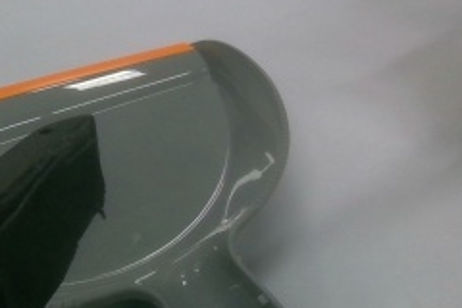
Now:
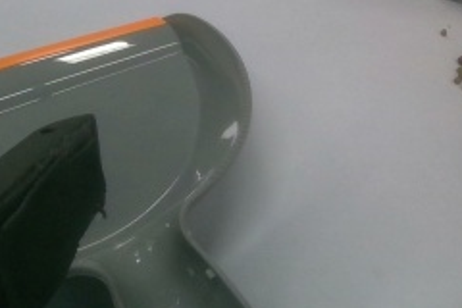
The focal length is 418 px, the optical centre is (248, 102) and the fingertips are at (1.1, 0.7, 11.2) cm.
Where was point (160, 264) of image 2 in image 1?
[207, 286]
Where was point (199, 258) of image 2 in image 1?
[248, 283]
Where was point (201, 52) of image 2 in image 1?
[228, 80]
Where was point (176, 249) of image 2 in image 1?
[222, 271]
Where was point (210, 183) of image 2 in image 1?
[255, 208]
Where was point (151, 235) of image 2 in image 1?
[198, 257]
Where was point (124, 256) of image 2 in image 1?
[170, 278]
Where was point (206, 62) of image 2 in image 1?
[233, 90]
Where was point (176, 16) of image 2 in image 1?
[203, 42]
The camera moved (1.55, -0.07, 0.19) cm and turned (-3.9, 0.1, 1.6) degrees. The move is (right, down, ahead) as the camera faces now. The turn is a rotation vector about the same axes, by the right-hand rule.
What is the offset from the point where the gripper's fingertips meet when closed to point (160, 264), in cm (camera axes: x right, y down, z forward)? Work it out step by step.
Same point in image 1: (207, 286)
Lens distortion: small
With the camera's turn undone = (207, 286) rotated by (3.9, -0.1, -1.6) degrees = (212, 254)
Disparity in x = 212 - 160 = 52 px
Pixels from centre = 212 - 248 = -36 px
Depth = (focal length * move right - pixels from centre * move ahead) / disparity = (418 * 1.55 - (-36) * 0.19) / 52 = (647.9 - (-6.84)) / 52 = 654.74 / 52 = 12.6 cm
Right of the camera = (x - centre x) * depth / focal length = (160 - 248) * 12.6 / 418 = -2.7 cm
Down from the camera = (y - centre y) * depth / focal length = (264 - 102) * 12.6 / 418 = 4.9 cm
From the fingertips = (right, down, depth) - fingertips = (-2.7, 4.9, 12.6) - (1.1, 0.7, 11.2) = (-3.8, 4.2, 1.4) cm
Between the fingers? no
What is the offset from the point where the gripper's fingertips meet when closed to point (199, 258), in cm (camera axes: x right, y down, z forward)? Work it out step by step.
Same point in image 1: (248, 283)
Lens distortion: small
With the camera's turn undone = (248, 283) rotated by (3.9, -0.1, -1.6) degrees = (252, 250)
Disparity in x = 252 - 199 = 53 px
Pixels from centre = 252 - 248 = 4 px
Depth = (focal length * move right - pixels from centre * move ahead) / disparity = (418 * 1.55 - 4 * 0.19) / 53 = (647.9 - 0.76) / 53 = 647.14 / 53 = 12.2 cm
Right of the camera = (x - centre x) * depth / focal length = (199 - 248) * 12.2 / 418 = -1.4 cm
Down from the camera = (y - centre y) * depth / focal length = (258 - 102) * 12.2 / 418 = 4.6 cm
From the fingertips = (right, down, depth) - fingertips = (-1.4, 4.6, 12.2) - (1.1, 0.7, 11.2) = (-2.5, 3.9, 1.0) cm
Between the fingers? no
